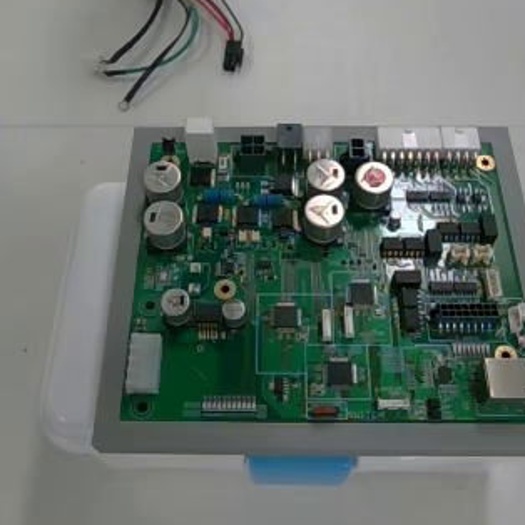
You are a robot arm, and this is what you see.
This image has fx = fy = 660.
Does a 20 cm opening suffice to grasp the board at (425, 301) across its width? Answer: Yes
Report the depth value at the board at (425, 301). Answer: Estimated at 28.9 cm.
